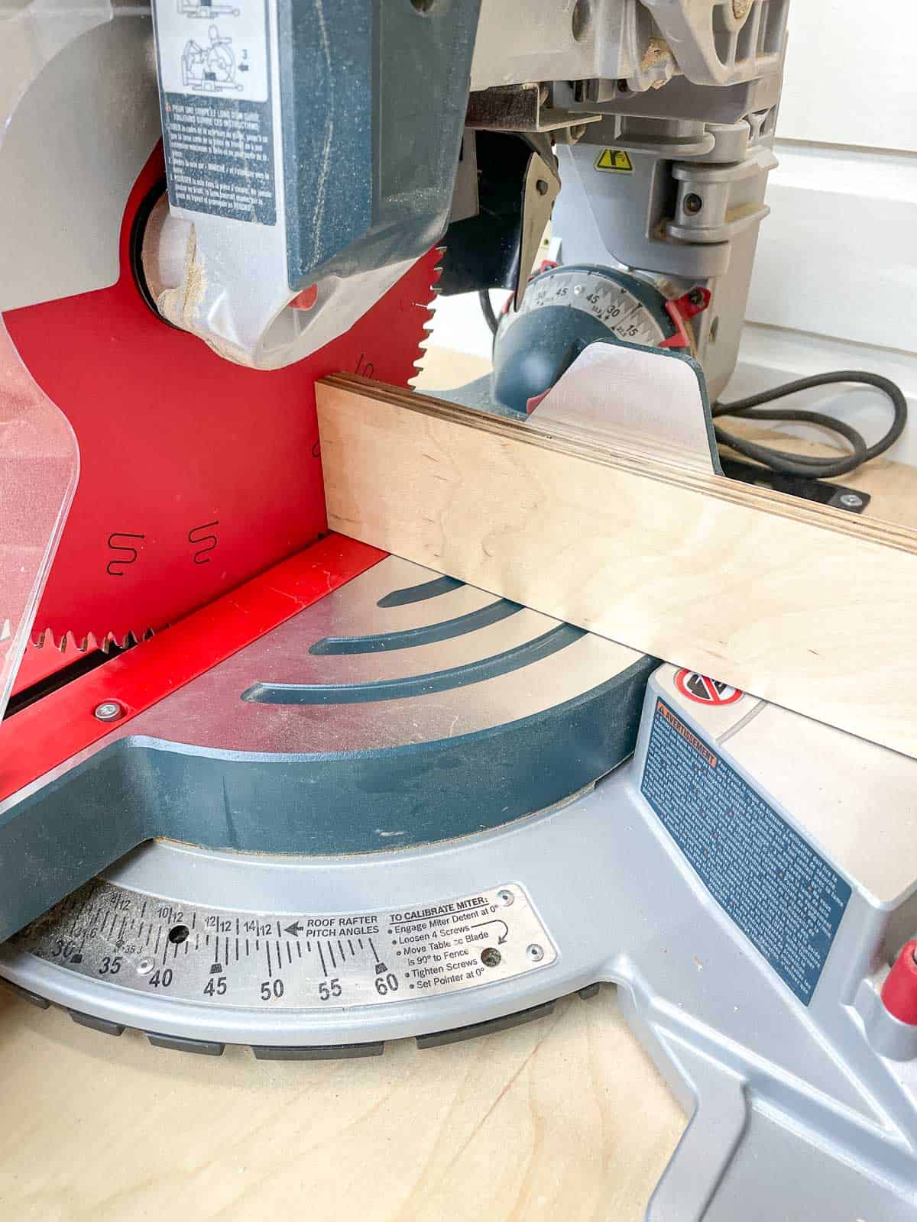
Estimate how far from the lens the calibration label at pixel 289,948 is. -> about 0.395 m
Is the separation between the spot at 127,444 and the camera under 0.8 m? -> yes
